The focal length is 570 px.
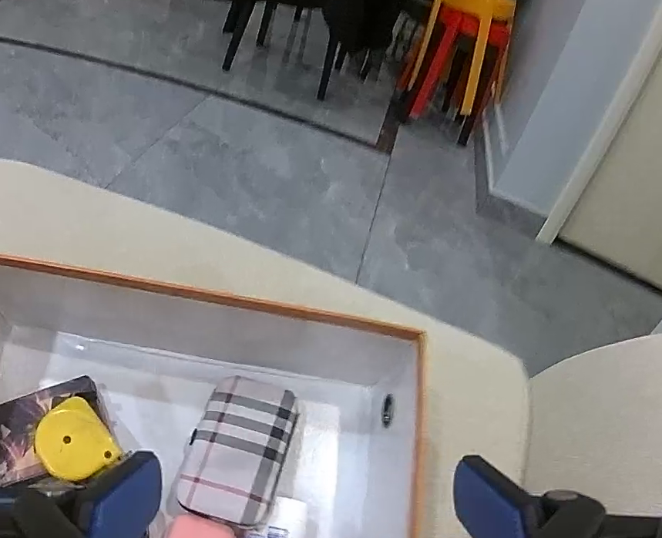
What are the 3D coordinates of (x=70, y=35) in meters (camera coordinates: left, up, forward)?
(0.985, 0.923, 1.914)

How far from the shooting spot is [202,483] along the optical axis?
12.94 inches

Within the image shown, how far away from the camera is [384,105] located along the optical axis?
2.179 meters

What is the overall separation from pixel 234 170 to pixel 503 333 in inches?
32.17

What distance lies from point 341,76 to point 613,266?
1.285 meters

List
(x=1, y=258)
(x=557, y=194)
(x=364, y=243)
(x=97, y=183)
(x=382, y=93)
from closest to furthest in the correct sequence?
(x=1, y=258), (x=97, y=183), (x=364, y=243), (x=557, y=194), (x=382, y=93)

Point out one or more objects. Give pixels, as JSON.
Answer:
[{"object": "box", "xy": [181, 290]}]

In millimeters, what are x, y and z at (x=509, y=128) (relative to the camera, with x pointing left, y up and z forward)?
(-571, 461, 1751)

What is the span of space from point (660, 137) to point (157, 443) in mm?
1612

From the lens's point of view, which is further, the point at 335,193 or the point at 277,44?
the point at 277,44

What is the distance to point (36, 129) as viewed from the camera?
137.1cm

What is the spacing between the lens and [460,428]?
0.438 m

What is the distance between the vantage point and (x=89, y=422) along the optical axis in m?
0.325

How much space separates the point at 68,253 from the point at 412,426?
12.32 inches

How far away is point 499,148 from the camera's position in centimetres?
178.6

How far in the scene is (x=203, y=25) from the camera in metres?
2.326

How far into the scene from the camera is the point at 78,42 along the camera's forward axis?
1.880 m

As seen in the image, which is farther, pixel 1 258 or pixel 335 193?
pixel 335 193
